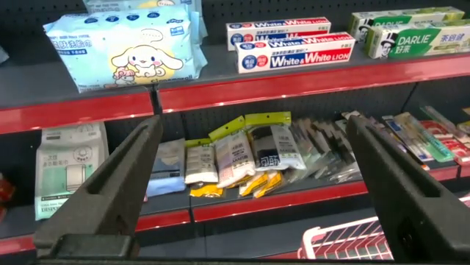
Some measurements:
Input: Order the white pack near (273, 29) and the smaller pack near (277, 157) by distance to the camera: which is closest? Format: JSON
Output: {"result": "white pack"}
Input: The wipes pack near (72, 153) or the blue-and-white pack near (131, 47), which one's closer? Format: JSON
Output: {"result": "blue-and-white pack"}
Input: Is the smaller pack near (277, 157)'s width bigger than 0.1 metres? Format: JSON
Output: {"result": true}
